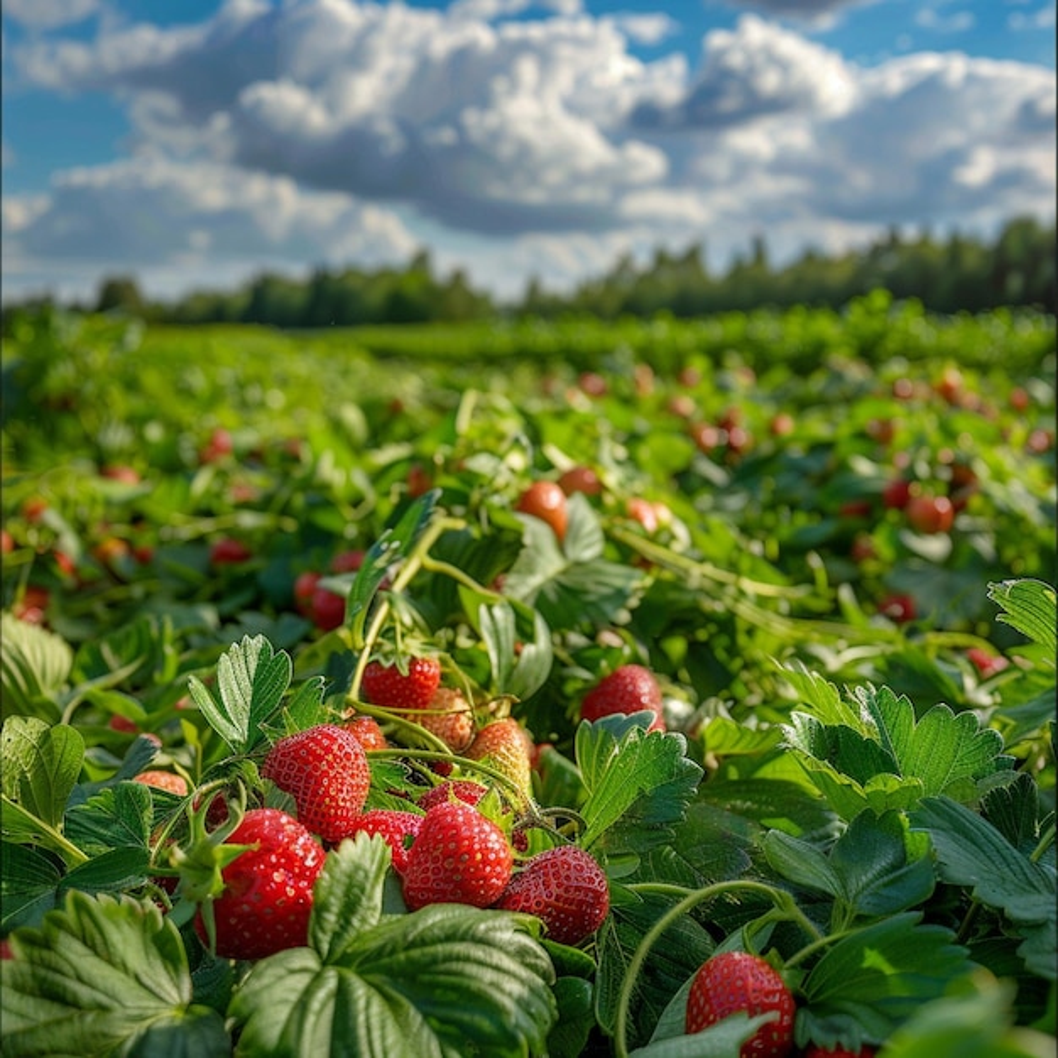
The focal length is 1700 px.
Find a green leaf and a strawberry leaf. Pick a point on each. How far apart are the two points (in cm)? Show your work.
Green leaf: pixel (996, 874), depth ≈ 43.3 cm
Strawberry leaf: pixel (401, 984), depth ≈ 40.2 cm
Gap in the image plane ≈ 15.0 cm
Depth gap = 43.3 - 40.2 = 3.1 cm
Distance = √(gap in the image plane² + depth gap²) = √(15.0² + 3.1²) = 15.3 cm
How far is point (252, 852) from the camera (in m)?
0.42
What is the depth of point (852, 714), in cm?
50.0
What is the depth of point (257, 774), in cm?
45.9
